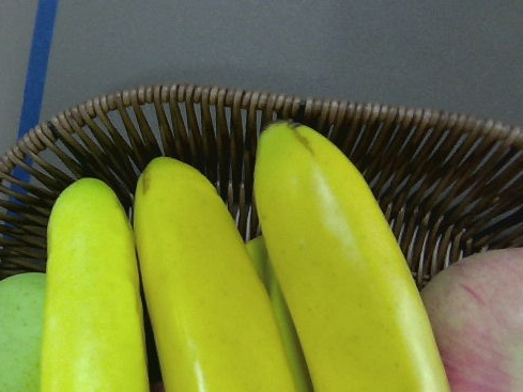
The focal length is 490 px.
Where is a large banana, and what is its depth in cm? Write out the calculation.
Pixel: (378, 376)
Edges: (298, 333), (421, 305)
Apparent size = √((421 − 298)² + (333 − 305)²) = 126 px
Real size ≈ 3.7 cm
Depth = focal length × real size / apparent size = 490 × 3.7 / 126 = 14.4 cm
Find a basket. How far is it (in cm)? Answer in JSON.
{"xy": [454, 178], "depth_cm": 20.1}
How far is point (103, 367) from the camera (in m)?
0.16
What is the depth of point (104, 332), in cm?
16.0
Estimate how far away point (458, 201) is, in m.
0.21
